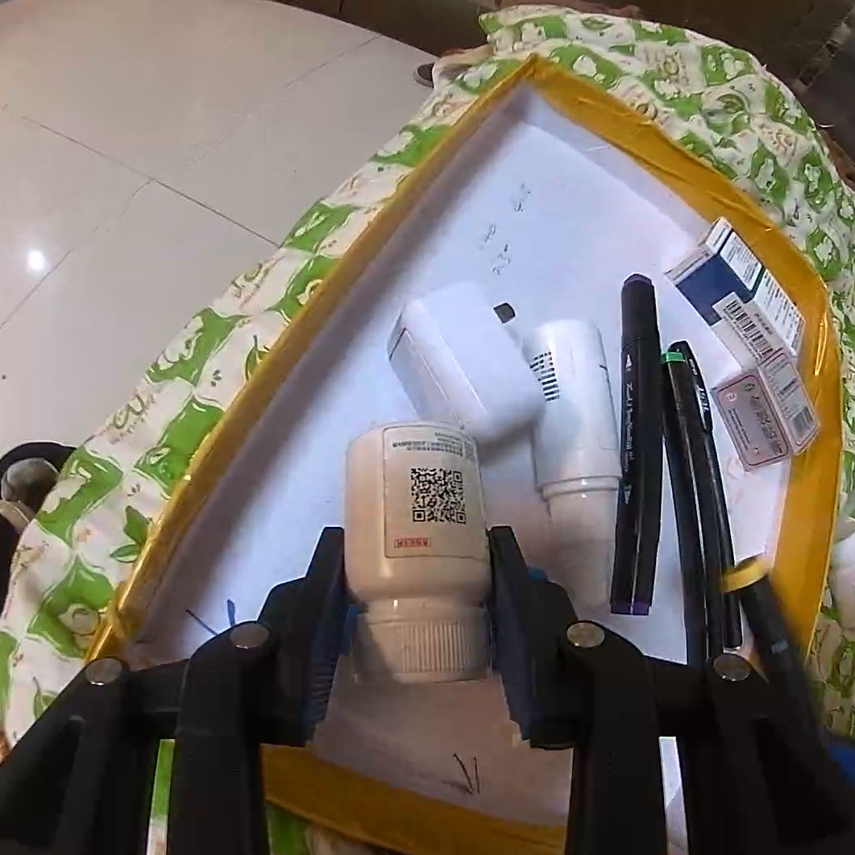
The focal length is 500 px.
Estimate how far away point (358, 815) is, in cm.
9.7
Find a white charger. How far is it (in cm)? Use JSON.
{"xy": [461, 361], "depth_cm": 13.7}
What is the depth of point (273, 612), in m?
0.085
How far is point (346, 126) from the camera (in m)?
0.882
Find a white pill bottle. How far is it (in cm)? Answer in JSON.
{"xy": [417, 506], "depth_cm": 9.9}
